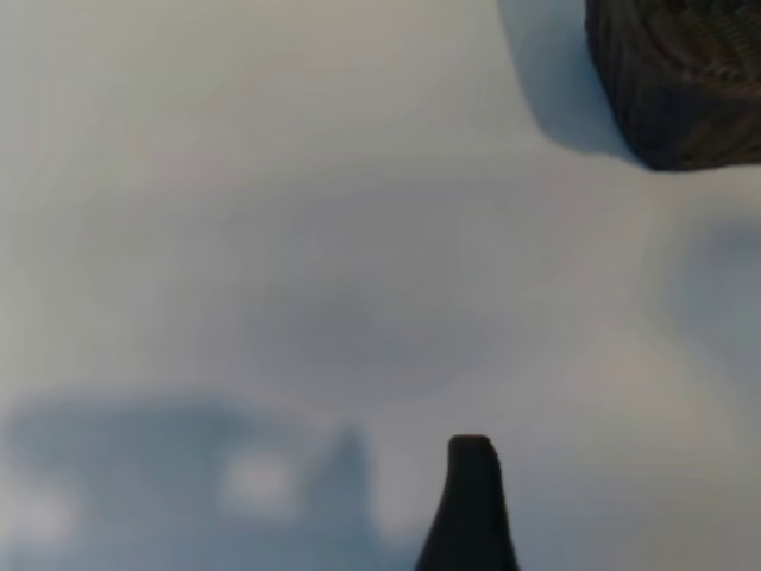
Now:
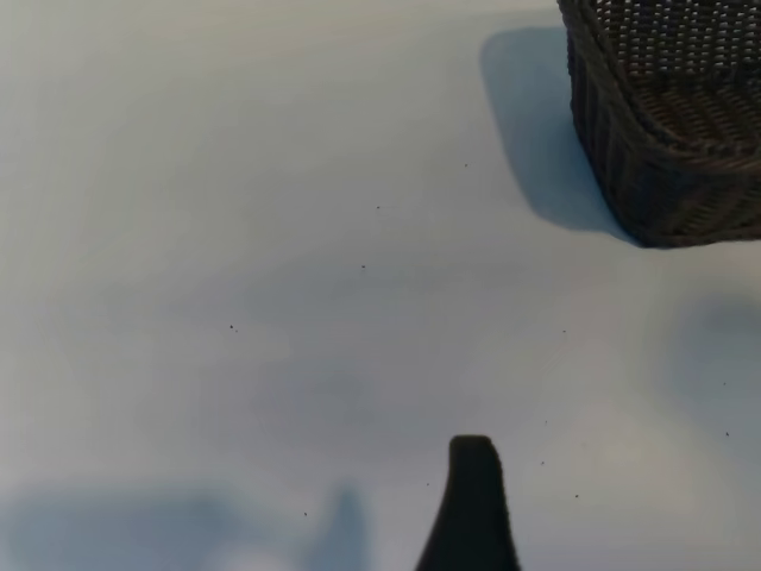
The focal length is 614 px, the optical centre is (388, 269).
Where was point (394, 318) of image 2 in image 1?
[405, 244]
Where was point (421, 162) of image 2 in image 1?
[432, 86]
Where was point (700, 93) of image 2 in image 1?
[719, 11]
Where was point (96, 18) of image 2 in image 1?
out of view
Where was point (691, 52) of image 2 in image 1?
out of view
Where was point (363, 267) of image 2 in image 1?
[374, 194]
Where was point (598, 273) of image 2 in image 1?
[607, 198]
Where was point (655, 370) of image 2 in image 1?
[658, 292]
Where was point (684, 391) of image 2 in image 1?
[685, 313]
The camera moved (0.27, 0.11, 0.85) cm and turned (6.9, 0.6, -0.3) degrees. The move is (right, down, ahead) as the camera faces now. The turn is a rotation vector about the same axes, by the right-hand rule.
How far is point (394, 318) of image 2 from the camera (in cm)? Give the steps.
Same point in image 1: (405, 244)
Lens distortion: small
Corrected for the turn = (405, 244) rotated by (-6.9, -0.6, 0.3) degrees = (399, 318)
Shift in x = 399 - 394 = 5 px, too small to triangulate
Estimated depth: about 32.9 cm
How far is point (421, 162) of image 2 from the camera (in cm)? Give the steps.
Same point in image 1: (432, 86)
Lens distortion: small
Corrected for the turn = (432, 86) rotated by (-6.9, -0.6, 0.3) degrees = (425, 164)
Shift in x = 425 - 421 = 4 px, too small to triangulate
Estimated depth: about 39.2 cm
